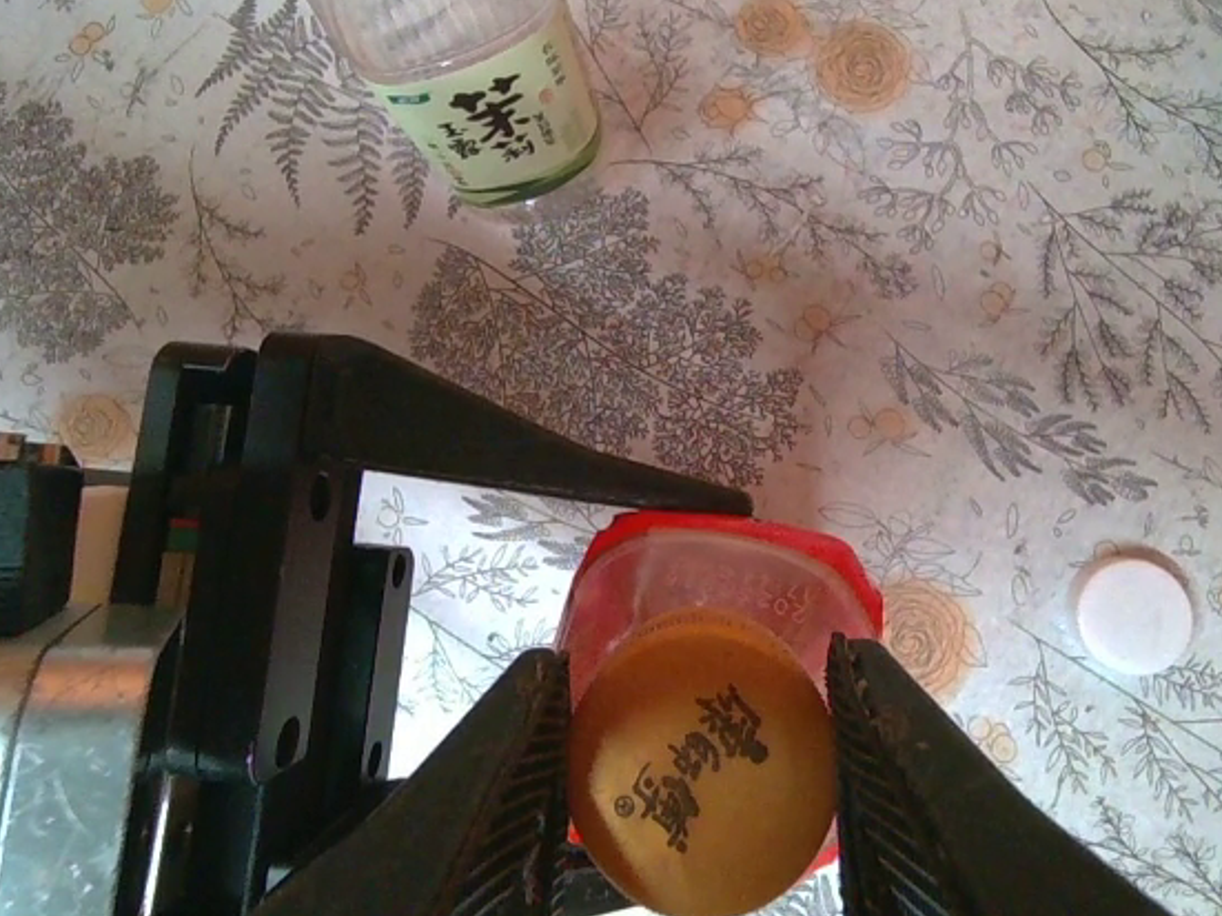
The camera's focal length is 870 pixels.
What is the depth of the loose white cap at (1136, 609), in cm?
29.7
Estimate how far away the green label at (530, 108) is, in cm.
26.7
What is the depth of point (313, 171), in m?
0.35
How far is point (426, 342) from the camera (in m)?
0.33
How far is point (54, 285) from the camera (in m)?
0.34
